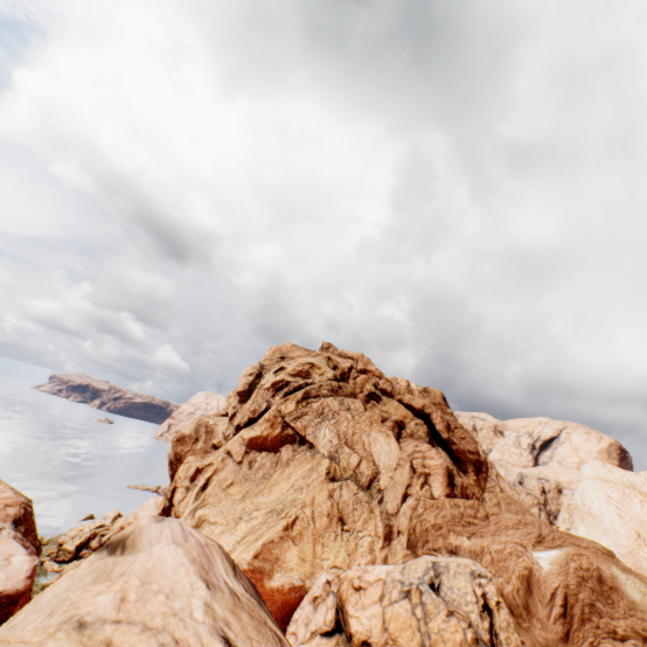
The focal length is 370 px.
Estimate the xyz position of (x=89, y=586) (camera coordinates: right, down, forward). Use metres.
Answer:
(-1.69, 1.95, 2.79)

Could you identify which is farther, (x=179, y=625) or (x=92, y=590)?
(x=92, y=590)

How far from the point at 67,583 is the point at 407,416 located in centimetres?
4164

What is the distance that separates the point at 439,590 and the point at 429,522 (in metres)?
8.10

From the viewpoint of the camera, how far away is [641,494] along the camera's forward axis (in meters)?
30.8

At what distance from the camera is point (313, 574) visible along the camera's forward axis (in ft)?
88.4

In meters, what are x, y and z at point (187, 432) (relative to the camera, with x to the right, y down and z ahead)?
(-18.48, 15.61, 52.00)

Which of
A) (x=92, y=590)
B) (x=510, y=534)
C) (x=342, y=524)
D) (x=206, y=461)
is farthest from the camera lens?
(x=206, y=461)

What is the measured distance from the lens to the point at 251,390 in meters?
40.1

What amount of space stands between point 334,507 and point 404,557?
6.35 metres

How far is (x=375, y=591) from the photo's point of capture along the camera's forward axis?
75.6 ft

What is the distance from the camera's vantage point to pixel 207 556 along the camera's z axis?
3.27m

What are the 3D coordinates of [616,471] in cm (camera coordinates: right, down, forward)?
(2962, 1543, 3632)

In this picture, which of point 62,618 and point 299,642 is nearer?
point 62,618

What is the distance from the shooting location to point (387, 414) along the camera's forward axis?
41.3 meters

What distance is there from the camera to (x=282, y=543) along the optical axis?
2777cm

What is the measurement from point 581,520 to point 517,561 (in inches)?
521

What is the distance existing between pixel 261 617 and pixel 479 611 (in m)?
24.9

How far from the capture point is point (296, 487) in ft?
103

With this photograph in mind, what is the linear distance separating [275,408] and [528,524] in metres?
22.9

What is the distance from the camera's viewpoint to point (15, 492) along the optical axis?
39.0 metres

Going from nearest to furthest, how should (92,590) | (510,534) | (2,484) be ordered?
1. (92,590)
2. (510,534)
3. (2,484)

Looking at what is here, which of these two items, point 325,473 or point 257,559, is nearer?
point 257,559
